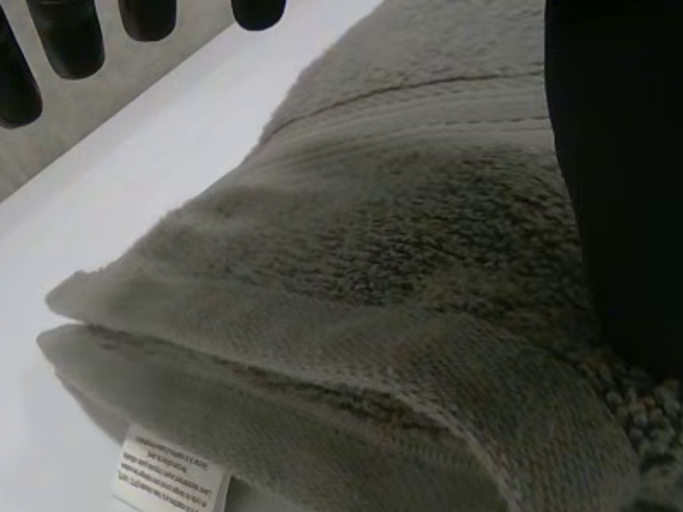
I'm checking: pixel (x=252, y=117) further than 100 centimeters from the camera? Write 1 for yes and 0 for no. -> 0
So how far away from us is pixel (x=228, y=139) in this picture? In centimetres, please. -> 50.4 centimeters
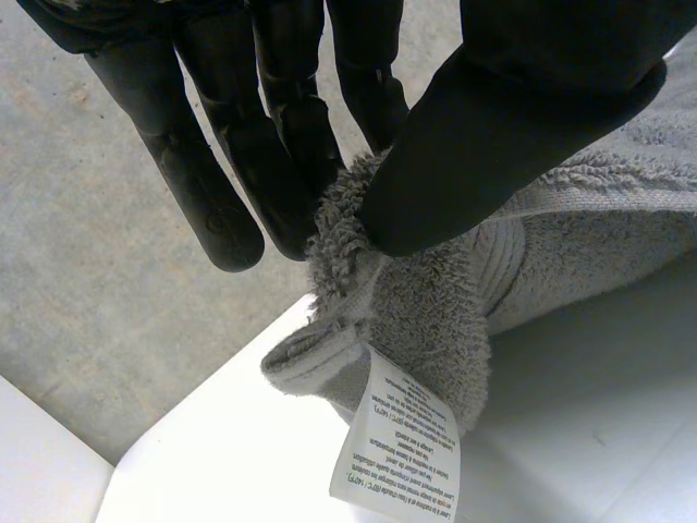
I'm checking: pixel (x=279, y=455) further than 50 centimeters from the camera? Write 1 for yes and 0 for no. -> 0
So how far away from us is pixel (x=318, y=498) in this picture? In centimetres, please. -> 29.6 centimeters
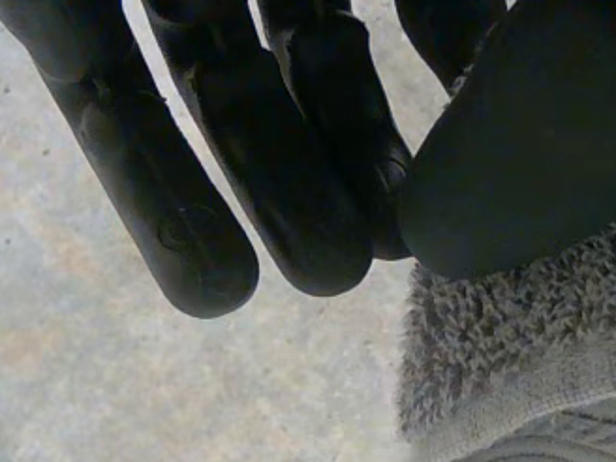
I'm checking: pixel (x=243, y=342) further than 40 centimeters from the camera? Write 1 for yes and 0 for no. -> 1
So how far away from us is pixel (x=419, y=94) in this picture? In centimetres, please. -> 69.9 centimeters
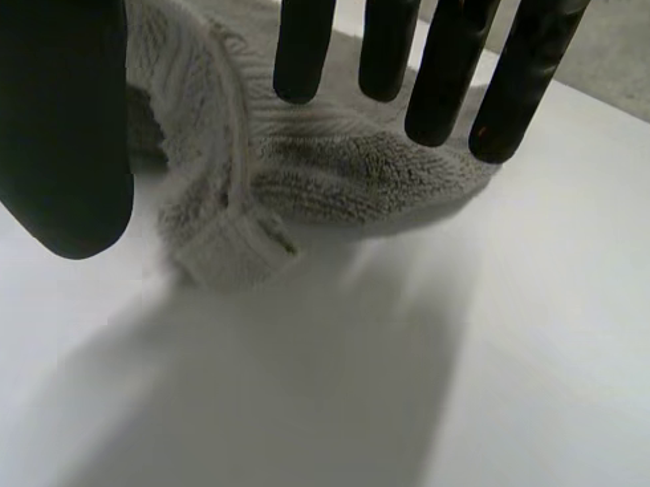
I'm checking: pixel (x=434, y=248) further than 50 centimeters from the camera? Write 1 for yes and 0 for no. -> 0
So how far away from us is pixel (x=608, y=106) in this picture? In centimetres, please. -> 61.6 centimeters
